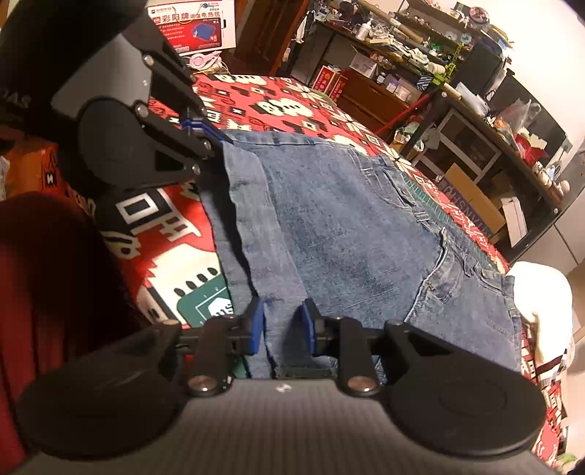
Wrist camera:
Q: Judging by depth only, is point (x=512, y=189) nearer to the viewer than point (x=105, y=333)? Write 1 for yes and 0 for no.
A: 0
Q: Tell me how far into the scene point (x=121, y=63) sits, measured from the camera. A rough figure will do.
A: 10 cm
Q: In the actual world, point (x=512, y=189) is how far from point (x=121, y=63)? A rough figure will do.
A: 189 cm
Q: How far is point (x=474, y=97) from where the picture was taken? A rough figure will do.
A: 104 cm
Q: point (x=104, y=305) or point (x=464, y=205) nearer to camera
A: point (x=104, y=305)
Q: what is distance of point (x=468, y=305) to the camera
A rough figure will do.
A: 26 cm
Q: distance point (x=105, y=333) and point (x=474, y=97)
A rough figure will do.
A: 168 cm
